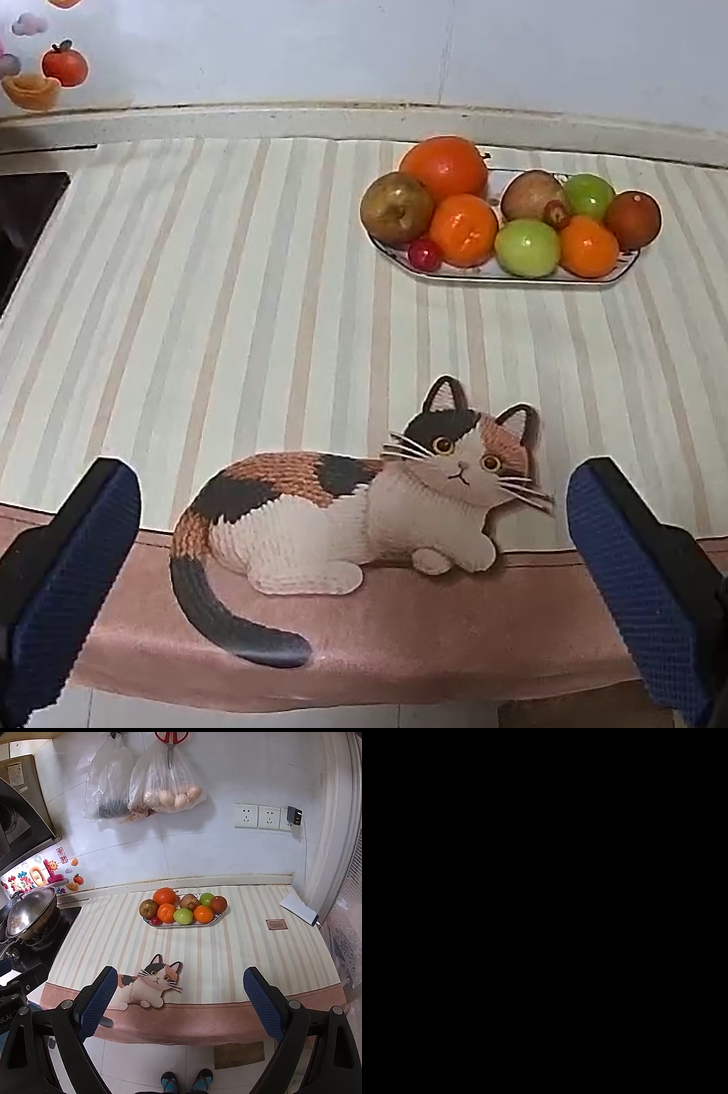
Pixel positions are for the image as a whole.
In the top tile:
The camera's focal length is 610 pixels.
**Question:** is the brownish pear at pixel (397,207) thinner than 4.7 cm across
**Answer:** No

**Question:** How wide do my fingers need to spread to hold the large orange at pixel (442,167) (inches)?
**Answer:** About 3.1 in

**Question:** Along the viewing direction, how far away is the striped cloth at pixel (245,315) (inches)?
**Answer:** About 21.0 in

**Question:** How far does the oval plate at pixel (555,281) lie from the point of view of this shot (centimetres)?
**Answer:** About 53.3 cm

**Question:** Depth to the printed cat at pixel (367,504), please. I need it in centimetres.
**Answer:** About 42.1 cm

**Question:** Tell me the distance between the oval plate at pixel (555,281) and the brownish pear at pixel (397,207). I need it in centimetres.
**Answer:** About 15.8 cm

